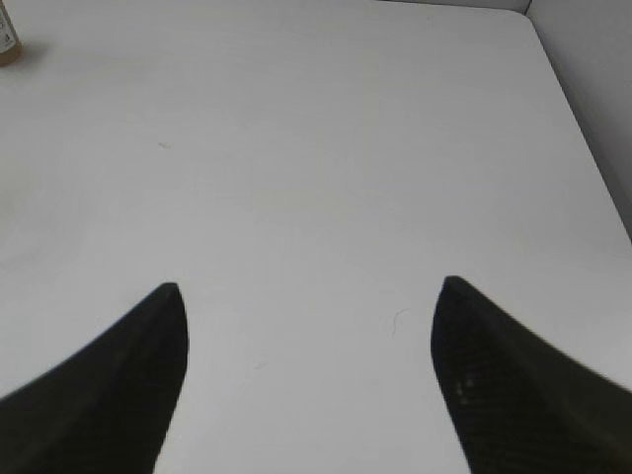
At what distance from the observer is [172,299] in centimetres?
10.6

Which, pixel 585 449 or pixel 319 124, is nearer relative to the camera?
pixel 585 449

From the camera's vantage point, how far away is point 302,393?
310 millimetres

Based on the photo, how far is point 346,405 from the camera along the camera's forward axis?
1.009 feet

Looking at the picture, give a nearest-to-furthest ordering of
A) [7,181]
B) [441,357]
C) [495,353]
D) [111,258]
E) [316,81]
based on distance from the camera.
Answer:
[495,353] → [441,357] → [111,258] → [7,181] → [316,81]

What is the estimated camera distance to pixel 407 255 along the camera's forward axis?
0.38m

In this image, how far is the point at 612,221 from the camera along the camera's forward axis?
0.41 m

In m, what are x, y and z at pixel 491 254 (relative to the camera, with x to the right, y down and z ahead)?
(0.137, 0.028, 0.386)

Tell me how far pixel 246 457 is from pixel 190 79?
1.189 ft

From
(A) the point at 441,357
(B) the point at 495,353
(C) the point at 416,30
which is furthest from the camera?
(C) the point at 416,30

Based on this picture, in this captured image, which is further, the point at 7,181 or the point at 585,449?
the point at 7,181

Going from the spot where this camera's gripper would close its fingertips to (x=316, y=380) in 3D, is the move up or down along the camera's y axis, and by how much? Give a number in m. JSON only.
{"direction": "down", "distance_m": 0.080}

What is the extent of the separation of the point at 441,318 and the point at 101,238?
0.32 m

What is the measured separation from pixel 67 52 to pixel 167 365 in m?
0.51

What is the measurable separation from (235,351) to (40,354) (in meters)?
0.12

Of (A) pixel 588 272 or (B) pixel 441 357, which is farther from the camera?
(A) pixel 588 272

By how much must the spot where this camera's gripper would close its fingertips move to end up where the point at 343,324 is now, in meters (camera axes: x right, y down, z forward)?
(0.019, 0.049, 0.220)

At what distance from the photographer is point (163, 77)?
1.625 ft

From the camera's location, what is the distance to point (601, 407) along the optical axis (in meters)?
0.07

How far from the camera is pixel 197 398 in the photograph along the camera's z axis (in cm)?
30.4

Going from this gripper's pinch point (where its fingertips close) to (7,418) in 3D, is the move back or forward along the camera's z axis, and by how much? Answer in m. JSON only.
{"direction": "back", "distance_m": 0.056}

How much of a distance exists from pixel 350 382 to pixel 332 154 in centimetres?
20.9

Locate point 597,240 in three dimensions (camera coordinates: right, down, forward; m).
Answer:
(0.230, 0.018, 0.402)

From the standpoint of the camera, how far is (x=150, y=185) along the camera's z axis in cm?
40.7

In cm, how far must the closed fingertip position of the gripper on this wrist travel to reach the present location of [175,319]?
3.3

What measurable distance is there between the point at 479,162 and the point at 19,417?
0.43 m

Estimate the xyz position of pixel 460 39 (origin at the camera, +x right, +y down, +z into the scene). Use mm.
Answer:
(167, -210, 572)
